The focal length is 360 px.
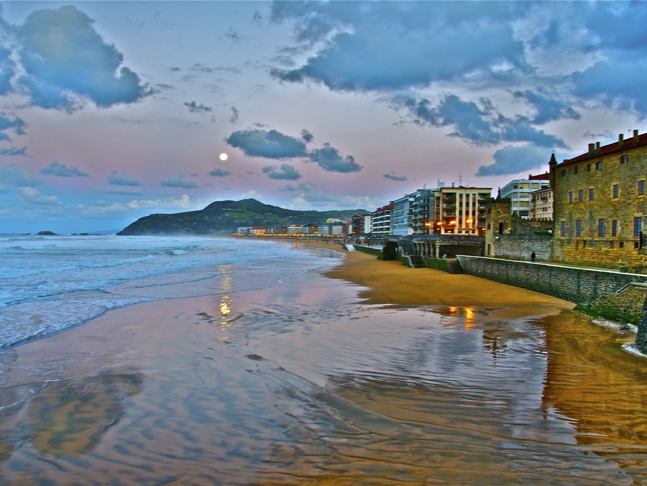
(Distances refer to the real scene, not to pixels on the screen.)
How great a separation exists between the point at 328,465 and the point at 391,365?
455 centimetres

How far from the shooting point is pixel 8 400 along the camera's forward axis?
7.60 meters

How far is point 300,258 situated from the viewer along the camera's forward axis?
185ft

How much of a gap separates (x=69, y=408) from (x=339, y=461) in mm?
5615

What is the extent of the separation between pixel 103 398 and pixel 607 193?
108 ft

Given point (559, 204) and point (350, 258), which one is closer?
point (559, 204)

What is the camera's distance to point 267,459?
18.1 ft

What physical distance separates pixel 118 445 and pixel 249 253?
62.4 metres

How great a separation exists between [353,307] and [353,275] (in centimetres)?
1485

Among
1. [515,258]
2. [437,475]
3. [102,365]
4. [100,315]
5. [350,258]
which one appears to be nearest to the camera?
[437,475]

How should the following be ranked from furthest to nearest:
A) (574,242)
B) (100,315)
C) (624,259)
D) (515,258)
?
(515,258) → (574,242) → (624,259) → (100,315)

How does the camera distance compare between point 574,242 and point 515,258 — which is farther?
point 515,258

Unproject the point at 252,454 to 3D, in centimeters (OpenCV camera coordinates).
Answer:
(-111, 332, 567)

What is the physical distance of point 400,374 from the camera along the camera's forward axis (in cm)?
888

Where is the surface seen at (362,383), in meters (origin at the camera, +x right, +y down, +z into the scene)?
(0.89, 3.22, 8.30)

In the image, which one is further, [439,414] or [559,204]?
[559,204]

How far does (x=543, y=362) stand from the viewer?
9.94 m

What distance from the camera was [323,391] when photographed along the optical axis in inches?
312

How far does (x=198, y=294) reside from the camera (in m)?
21.3

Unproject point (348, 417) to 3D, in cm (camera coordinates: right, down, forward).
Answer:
(47, 325, 678)

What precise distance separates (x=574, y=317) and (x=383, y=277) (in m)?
16.8

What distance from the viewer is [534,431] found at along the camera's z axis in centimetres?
633

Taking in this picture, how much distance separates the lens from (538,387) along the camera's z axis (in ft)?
26.8
